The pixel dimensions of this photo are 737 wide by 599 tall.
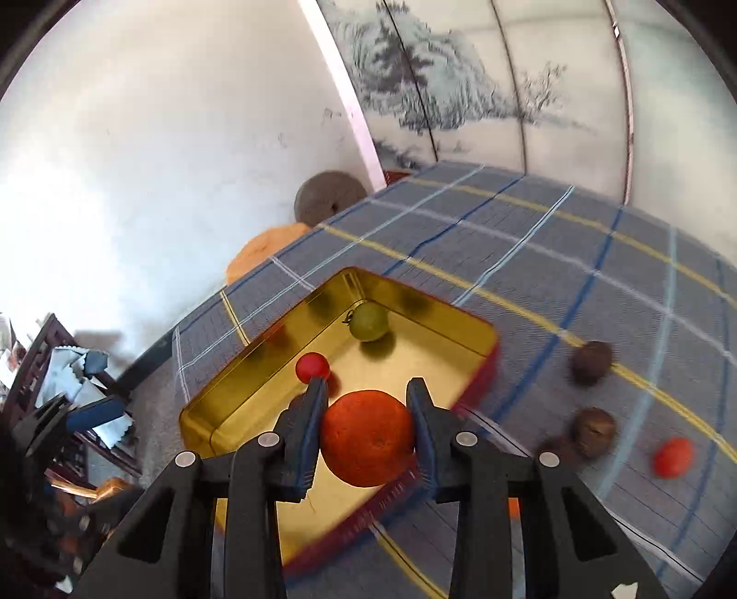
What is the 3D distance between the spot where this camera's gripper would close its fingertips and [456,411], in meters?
0.07

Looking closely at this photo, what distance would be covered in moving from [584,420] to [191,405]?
1.047ft

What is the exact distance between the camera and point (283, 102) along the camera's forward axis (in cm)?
120.6

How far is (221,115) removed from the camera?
3.526ft

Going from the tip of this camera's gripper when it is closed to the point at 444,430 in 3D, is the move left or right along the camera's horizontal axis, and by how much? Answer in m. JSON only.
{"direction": "right", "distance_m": 0.024}

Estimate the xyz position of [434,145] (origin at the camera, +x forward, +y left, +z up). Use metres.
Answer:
(1.184, -0.331, 0.836)

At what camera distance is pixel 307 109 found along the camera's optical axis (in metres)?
1.30

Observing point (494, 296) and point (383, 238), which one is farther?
point (383, 238)

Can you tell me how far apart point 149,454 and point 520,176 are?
1825 mm

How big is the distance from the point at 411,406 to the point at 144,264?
1723 millimetres

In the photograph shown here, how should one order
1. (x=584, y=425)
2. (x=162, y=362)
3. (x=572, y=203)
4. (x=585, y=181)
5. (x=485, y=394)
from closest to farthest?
1. (x=584, y=425)
2. (x=485, y=394)
3. (x=572, y=203)
4. (x=585, y=181)
5. (x=162, y=362)

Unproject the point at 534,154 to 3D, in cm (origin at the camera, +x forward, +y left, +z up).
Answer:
(78.1, -61.3, 59.1)

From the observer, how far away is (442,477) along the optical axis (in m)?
0.07

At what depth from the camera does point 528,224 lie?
330mm

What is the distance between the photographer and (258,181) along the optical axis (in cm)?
138.5

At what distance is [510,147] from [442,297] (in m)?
0.99

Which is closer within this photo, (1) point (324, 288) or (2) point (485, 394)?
(2) point (485, 394)

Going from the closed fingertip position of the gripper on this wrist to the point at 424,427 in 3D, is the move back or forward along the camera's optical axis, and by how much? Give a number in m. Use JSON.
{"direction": "back", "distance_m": 0.041}

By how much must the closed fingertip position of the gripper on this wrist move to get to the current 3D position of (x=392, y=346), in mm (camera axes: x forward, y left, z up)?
(131, -22, 8)

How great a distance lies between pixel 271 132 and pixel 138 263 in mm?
1047

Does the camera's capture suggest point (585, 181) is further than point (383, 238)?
Yes

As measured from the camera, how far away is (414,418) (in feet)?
0.32

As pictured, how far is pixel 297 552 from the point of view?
11.3 cm

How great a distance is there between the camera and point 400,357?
24.8cm

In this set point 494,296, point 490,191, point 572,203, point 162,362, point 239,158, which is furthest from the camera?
point 162,362

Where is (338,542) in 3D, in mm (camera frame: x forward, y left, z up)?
(134, 18, -139)

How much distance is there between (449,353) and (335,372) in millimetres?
106
